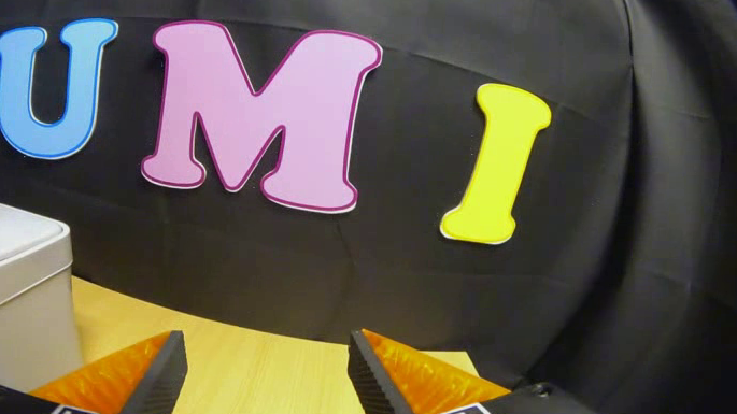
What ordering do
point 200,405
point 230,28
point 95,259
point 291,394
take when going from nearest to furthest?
point 200,405 < point 230,28 < point 291,394 < point 95,259

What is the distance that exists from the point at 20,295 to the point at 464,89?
2.183 ft

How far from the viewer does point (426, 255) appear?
1.952 ft

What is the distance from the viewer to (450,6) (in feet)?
1.544

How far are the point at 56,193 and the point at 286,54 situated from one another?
541 mm

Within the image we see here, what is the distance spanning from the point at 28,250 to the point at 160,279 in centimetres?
37.8

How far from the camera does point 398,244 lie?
580 millimetres

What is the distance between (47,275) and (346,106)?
1.540 feet

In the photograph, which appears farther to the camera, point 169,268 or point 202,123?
point 169,268

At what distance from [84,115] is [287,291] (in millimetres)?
521

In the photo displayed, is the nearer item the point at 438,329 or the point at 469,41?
the point at 469,41

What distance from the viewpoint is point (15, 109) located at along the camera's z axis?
0.368 meters

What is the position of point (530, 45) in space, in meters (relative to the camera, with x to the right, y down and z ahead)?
(0.321, -0.307, 0.510)

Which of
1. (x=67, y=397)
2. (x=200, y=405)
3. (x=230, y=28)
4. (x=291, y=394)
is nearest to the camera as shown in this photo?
(x=67, y=397)

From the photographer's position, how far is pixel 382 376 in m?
0.110

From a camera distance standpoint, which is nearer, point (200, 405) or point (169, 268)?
point (200, 405)

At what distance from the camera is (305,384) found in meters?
0.504

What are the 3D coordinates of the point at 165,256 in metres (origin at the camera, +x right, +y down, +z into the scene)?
(-0.368, 0.111, 0.549)

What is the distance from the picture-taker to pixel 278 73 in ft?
1.483

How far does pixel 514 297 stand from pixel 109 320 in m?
0.806

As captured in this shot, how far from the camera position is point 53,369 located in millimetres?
251

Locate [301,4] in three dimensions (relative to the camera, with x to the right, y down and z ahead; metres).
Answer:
(-0.077, -0.345, 0.431)

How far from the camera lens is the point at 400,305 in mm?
634
